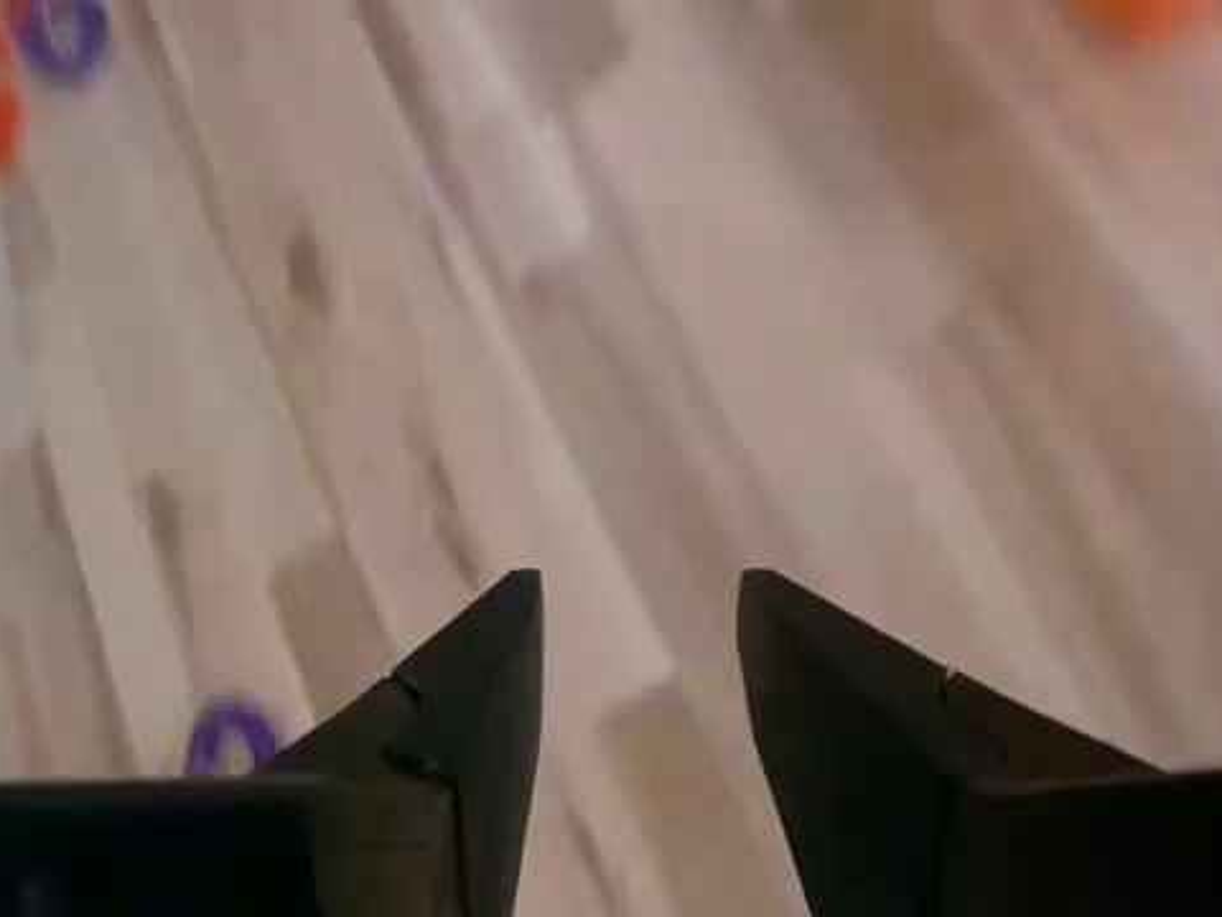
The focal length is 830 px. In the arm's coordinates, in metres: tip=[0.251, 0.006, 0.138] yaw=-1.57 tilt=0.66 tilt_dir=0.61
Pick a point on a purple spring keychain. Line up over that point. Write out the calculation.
Purple spring keychain: at (230, 717)
Where the gripper would land: (820, 603)
Offset right in the image ~ -0.221 m
Offset up in the image ~ -0.044 m
Image right, in the arm's axes = (cos(yaw), sin(yaw)) = (cos(-1.57), sin(-1.57)) = (0.001, -1.000)
Image up, in the arm's axes = (-sin(yaw), cos(yaw)) = (1.000, 0.001)
Move = offset right * image right + offset up * image up = -0.221 * (0.001, -1.000) + (-0.044) * (1.000, 0.001) = (-0.044, 0.221) m
Target = tip + move = (0.251, 0.006) + (-0.044, 0.221) = (0.207, 0.227) m
Distance to move = sqrt((-0.044)**2 + 0.221**2) = 0.225 m
Lined up already (within 0.02 m)? 0.225 >= 0.02, so no
